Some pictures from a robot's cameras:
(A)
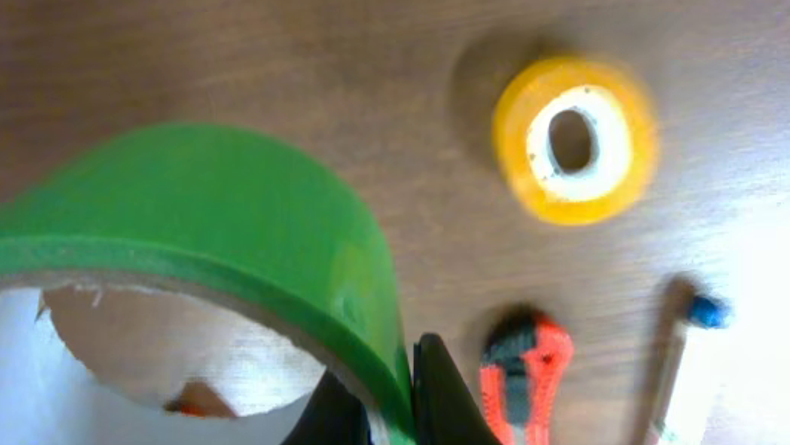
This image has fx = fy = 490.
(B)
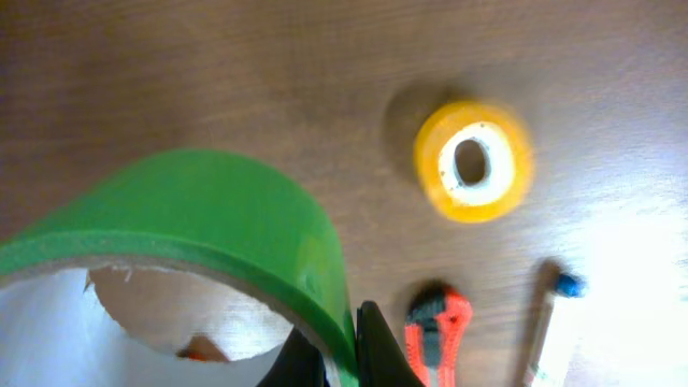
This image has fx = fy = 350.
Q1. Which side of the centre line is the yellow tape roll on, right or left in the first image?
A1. right

